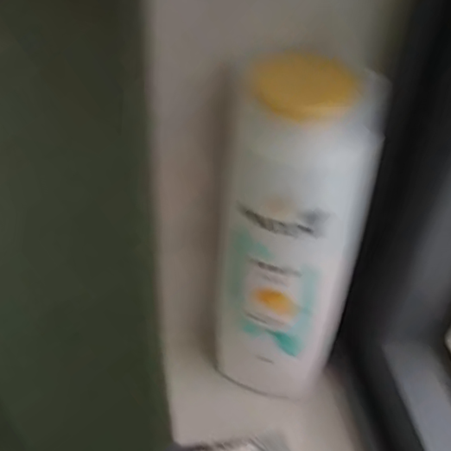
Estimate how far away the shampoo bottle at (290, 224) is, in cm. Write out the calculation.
Edges: (322, 57), (254, 391)
True size: about 17.5 cm
Size in the image = sqrt((322 - 254)^2 + (391 - 57)^2) = 341 px
Focal length: about 590 px
Distance = focal length * true size / size in the image = 590 * 17.5 / 341 = 30.3 cm
